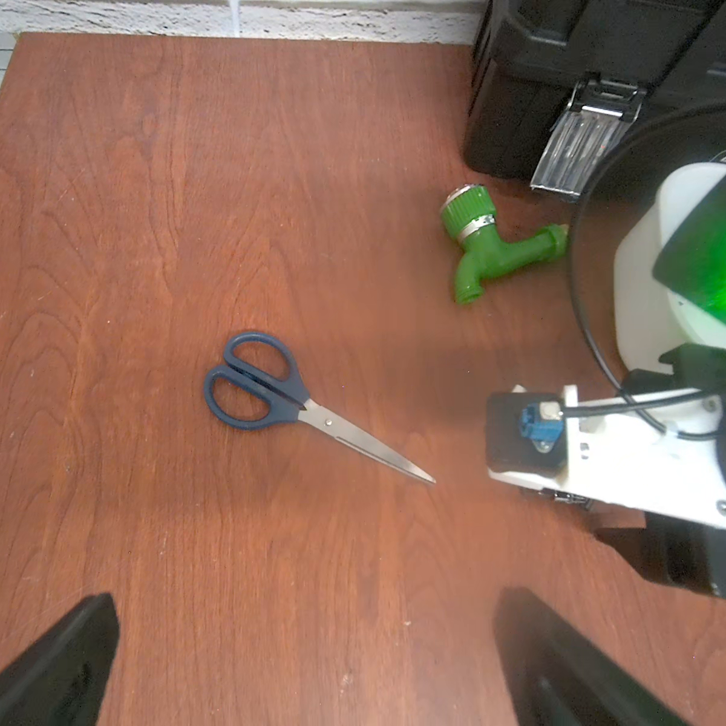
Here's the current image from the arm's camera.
Relative to my fingertips, how far to the side is the green plastic tap? -> Right 0.141 m
How much further along its pointing direction must the tool tip go to reach the level of the green plastic tap? -> 0.254 m
Quick one: in the hand's frame, is the green plastic tap up or down from the tool line, and how far? -> Up 0.022 m
Is the gap between the fingertips and the scissors smaller than 0.4 m? -> Yep
